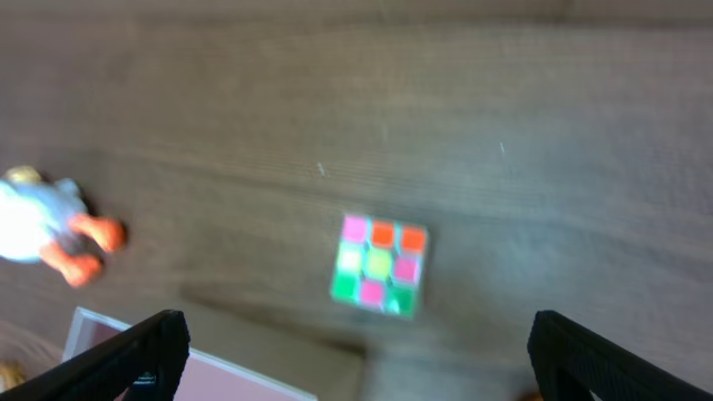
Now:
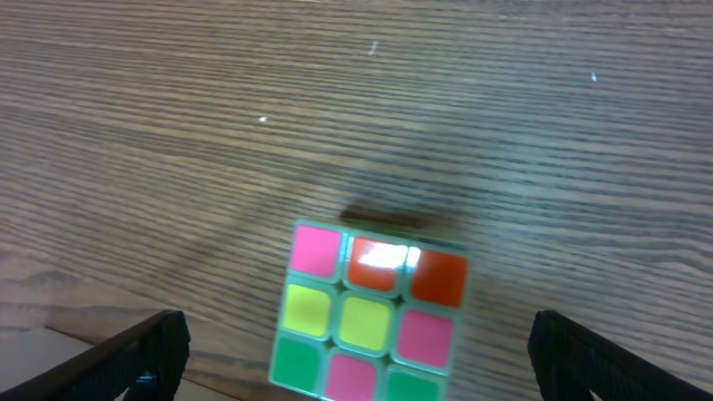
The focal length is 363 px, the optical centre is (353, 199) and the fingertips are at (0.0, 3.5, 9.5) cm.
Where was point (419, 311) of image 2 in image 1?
[403, 256]
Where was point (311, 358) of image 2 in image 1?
[353, 283]
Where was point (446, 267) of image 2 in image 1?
[415, 235]
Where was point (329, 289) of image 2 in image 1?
[361, 250]
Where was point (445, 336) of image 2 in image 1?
[413, 266]
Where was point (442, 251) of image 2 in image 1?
[414, 229]
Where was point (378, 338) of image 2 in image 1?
[384, 270]
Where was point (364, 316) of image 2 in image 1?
[378, 261]
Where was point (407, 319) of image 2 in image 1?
[397, 261]
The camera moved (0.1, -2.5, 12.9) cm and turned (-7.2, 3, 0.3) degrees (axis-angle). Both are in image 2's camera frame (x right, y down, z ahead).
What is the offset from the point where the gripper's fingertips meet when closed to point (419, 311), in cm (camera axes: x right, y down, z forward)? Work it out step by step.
In image 1: (403, 256)
Lens distortion: small
Without the rotation = (403, 256) rotated by (7.2, -3, -0.3) degrees = (383, 210)
Disparity in y = 210 - 311 = -101 px
Pixels from centre = 210 - 199 = 11 px
Depth = (focal length * move down - pixels from centre * move ahead) / disparity = (363 * (-2.5) - 11 * 12.9) / (-101) = (-907.5 - 141.9) / (-101) = -1049.4 / (-101) = 10.4 cm
Right of the camera = (x - centre x) * depth / focal length = (419 - 353) * 10.4 / 363 = 1.9 cm
Down from the camera = (y - centre y) * depth / focal length = (311 - 199) * 10.4 / 363 = 3.2 cm
From the fingertips = (right, down, depth) - fingertips = (1.9, 3.2, 10.4) - (0.0, 3.5, 9.5) = (1.9, -0.3, 0.9) cm
Between the fingers? maybe
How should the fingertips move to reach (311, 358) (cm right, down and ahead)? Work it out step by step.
In image 1: (353, 283)
Lens distortion: small
Without the rotation = (353, 283) rotated by (7.2, -3, -0.3) degrees = (334, 236)
Disparity in y = 236 - 358 = -122 px
Pixels from centre = 236 - 199 = 37 px
Depth = (focal length * move down - pixels from centre * move ahead) / disparity = (363 * (-2.5) - 37 * 12.9) / (-122) = (-907.5 - 477.3) / (-122) = -1384.8 / (-122) = 11.4 cm
Right of the camera = (x - centre x) * depth / focal length = (311 - 353) * 11.4 / 363 = -1.3 cm
Down from the camera = (y - centre y) * depth / focal length = (358 - 199) * 11.4 / 363 = 5.0 cm
From the fingertips = (right, down, depth) - fingertips = (-1.3, 5.0, 11.4) - (0.0, 3.5, 9.5) = (-1.3, 1.5, 1.9) cm
Between the fingers? no
